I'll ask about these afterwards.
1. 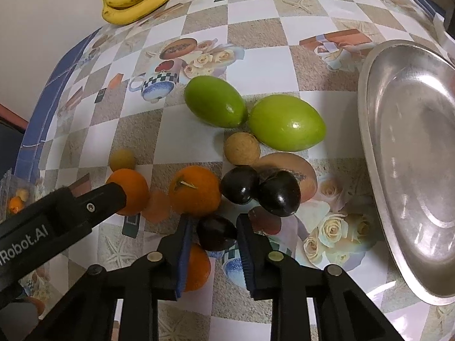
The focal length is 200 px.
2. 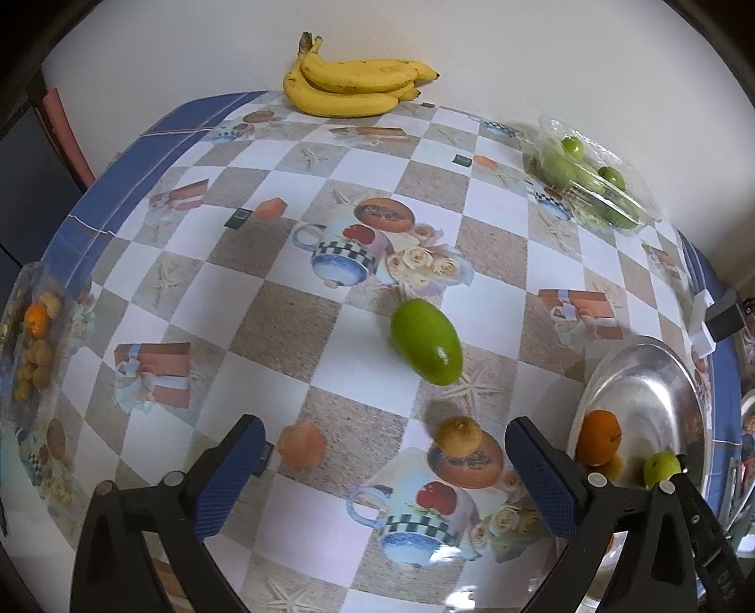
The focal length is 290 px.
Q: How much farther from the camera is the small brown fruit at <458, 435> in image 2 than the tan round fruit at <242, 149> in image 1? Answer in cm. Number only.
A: 2.5
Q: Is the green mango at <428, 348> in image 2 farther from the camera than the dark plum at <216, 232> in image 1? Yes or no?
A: yes
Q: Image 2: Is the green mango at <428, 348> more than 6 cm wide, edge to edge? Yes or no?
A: no
